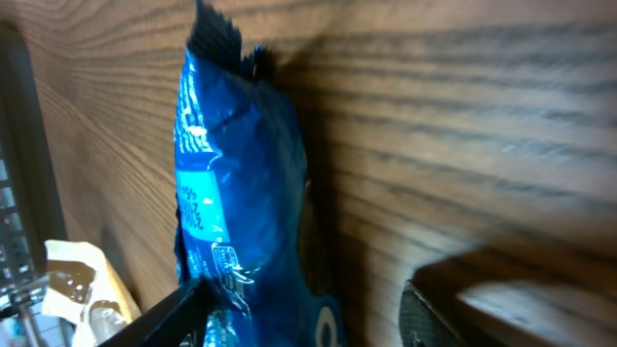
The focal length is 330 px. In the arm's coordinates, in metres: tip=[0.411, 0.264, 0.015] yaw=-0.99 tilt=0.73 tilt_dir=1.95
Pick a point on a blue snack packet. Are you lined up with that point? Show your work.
Blue snack packet: at (248, 241)
Going straight down, the gripper lands at: (301, 297)
Gap right in the image ~ -0.005 m
Gap up in the image ~ 0.021 m
Image right, in the arm's axes = (cos(yaw), sin(yaw)) = (cos(-0.99), sin(-0.99)) = (0.549, -0.836)
Image up, in the arm's axes = (-sin(yaw), cos(yaw)) = (0.836, 0.549)
Move = gap right * image right + gap up * image up = -0.005 * (0.549, -0.836) + 0.021 * (0.836, 0.549) = (0.015, 0.016) m
New position = tip + move = (0.411, 0.264) + (0.015, 0.016) = (0.426, 0.280) m
Length of the move = sqrt(0.015**2 + 0.016**2) = 0.022 m
Lined up (within 0.02 m)? 0.022 >= 0.02, so no
